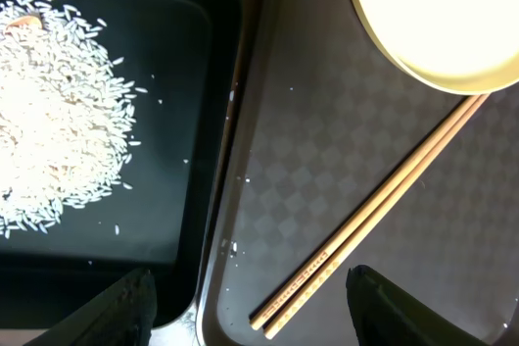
How far left or right should I steer the arm to line up with the black tray @ (15, 285), in cm? -> left by 12.7 centimetres
How far is the black tray @ (15, 285) beyond where the jaws currently end, along the gripper axis, in cm? -> 5.6 centimetres
